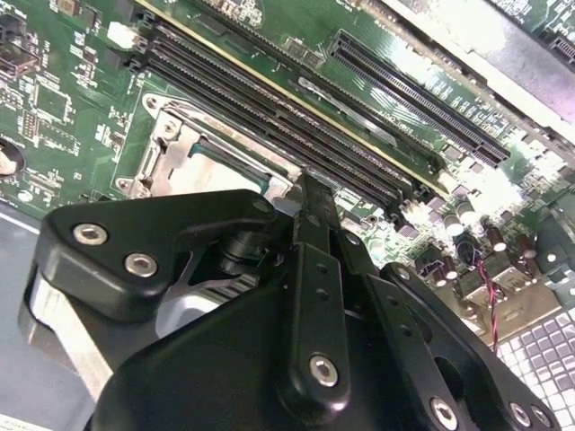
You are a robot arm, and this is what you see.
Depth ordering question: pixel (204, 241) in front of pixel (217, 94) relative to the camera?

yes

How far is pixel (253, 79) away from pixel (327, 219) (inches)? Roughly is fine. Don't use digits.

three inches

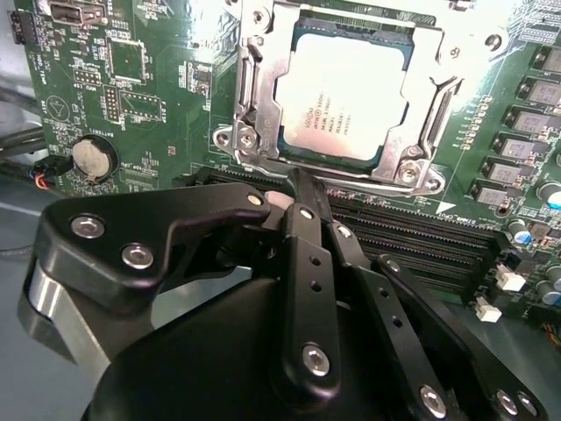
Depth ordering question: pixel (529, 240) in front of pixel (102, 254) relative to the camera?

no

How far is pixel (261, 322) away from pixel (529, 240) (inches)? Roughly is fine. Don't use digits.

five inches

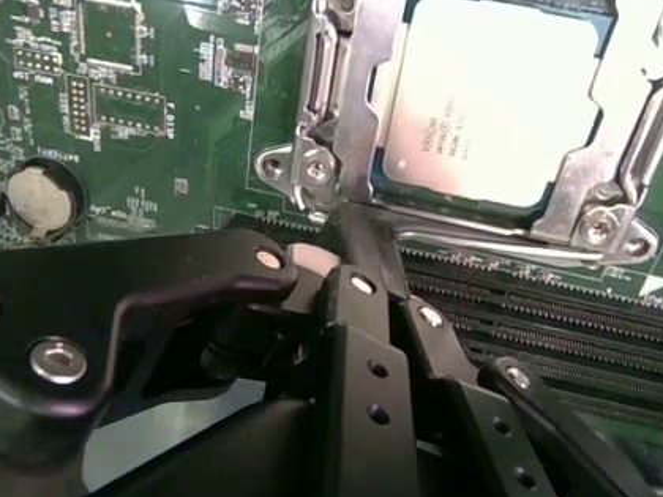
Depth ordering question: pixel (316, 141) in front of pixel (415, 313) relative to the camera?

no

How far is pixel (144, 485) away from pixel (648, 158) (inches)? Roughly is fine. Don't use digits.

five inches

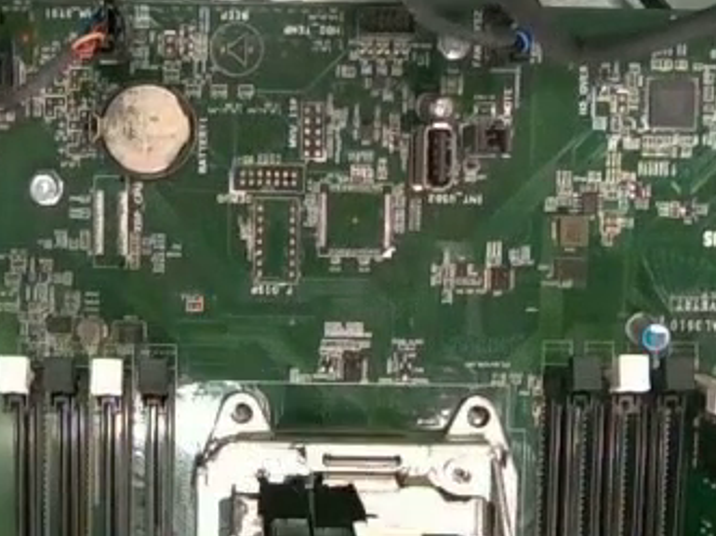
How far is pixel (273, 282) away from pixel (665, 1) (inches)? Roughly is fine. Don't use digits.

five inches

